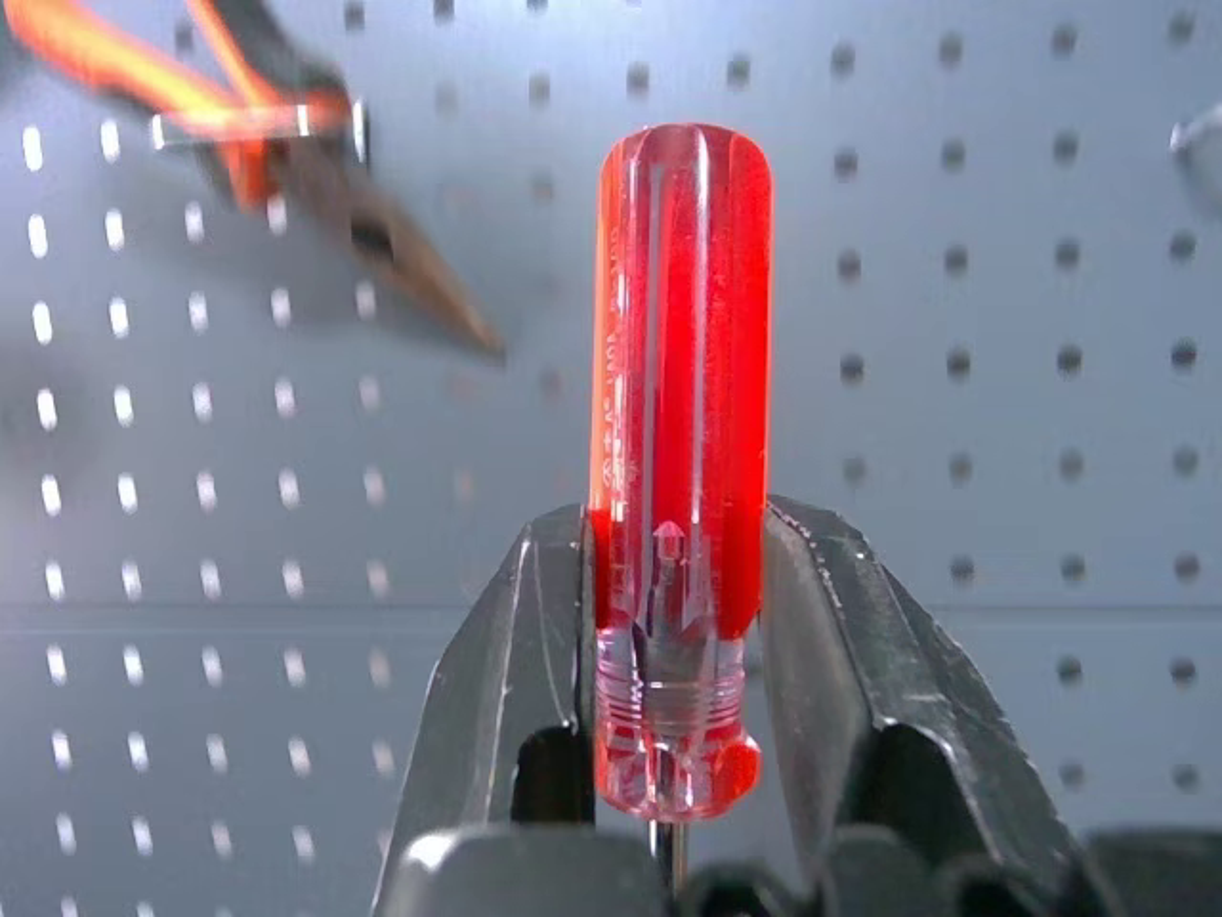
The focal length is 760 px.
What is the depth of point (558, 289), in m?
0.182
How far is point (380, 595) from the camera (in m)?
0.192
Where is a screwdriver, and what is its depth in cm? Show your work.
Position in the image: (684, 190)
Opposite edges: (589, 503), (764, 508)
Apparent size = sqrt((764 - 589)**2 + (508 - 503)**2) = 175 px
Real size ~ 2.4 cm
Depth = focal length * real size / apparent size = 760 * 2.4 / 175 = 10.4 cm
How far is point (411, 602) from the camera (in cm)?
19.1
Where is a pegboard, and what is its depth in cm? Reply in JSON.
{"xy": [256, 467], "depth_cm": 19.5}
